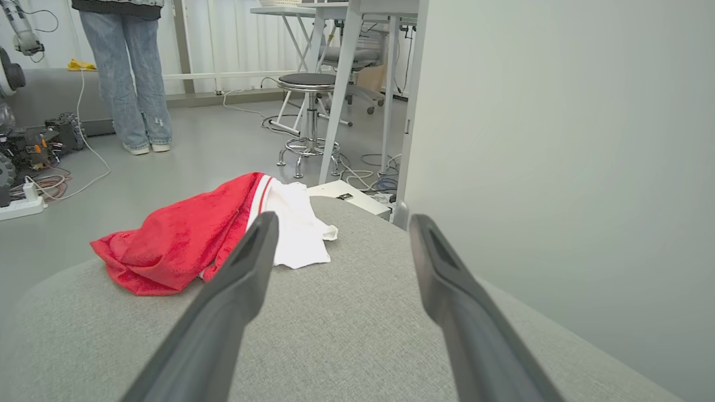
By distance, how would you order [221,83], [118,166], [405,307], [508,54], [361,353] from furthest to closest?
[221,83]
[118,166]
[508,54]
[405,307]
[361,353]

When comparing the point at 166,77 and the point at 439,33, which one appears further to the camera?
the point at 166,77

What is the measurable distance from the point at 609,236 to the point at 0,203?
1820 millimetres

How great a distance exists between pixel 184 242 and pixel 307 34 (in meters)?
2.920

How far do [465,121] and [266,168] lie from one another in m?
1.186

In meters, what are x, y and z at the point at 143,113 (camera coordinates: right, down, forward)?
(-1.131, -0.463, 1.643)

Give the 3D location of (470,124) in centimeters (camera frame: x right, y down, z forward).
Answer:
(21.4, -14.5, 64.2)

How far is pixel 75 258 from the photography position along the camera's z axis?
95.3 cm

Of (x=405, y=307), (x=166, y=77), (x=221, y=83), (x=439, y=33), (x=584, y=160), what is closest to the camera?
(x=405, y=307)

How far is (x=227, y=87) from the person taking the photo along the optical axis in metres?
2.912

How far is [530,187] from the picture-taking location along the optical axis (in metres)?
0.577

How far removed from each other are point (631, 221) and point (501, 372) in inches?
21.19

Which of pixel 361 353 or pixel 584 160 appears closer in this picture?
pixel 361 353

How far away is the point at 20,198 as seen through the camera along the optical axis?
1152 millimetres

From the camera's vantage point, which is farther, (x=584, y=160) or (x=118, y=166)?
(x=118, y=166)

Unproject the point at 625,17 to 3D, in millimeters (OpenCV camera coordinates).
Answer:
(333, -229, 414)

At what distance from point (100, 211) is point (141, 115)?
2.260 feet

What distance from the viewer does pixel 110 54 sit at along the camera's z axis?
1397 millimetres

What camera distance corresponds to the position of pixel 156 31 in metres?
1.492

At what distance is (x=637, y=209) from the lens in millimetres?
464

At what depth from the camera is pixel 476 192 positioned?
67.0 cm

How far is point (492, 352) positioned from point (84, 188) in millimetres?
1767

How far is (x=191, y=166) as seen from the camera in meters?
1.598
